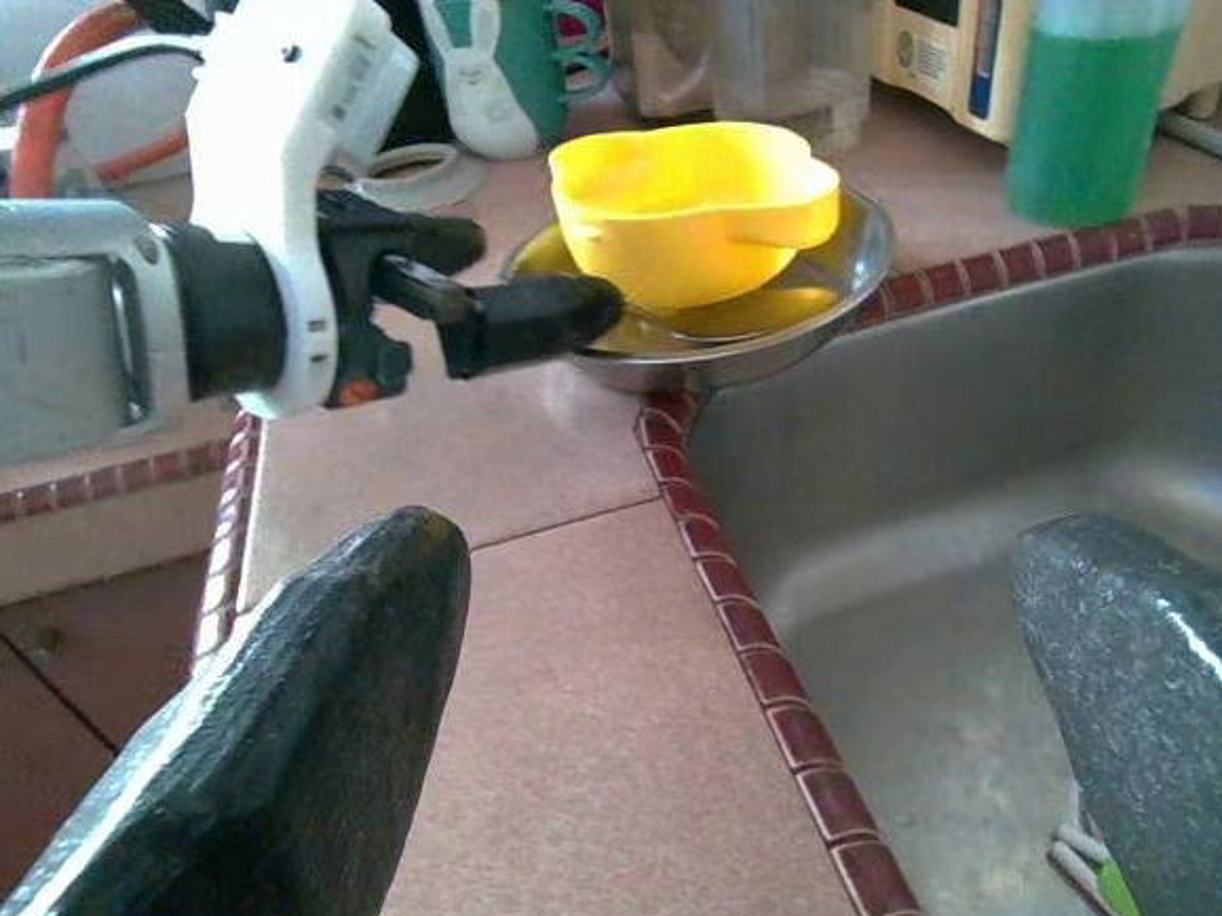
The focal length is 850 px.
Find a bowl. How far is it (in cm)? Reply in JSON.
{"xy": [701, 180], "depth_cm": 38.2}
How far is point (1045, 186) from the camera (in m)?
0.392
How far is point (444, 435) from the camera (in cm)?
32.9
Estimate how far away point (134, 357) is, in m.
0.216
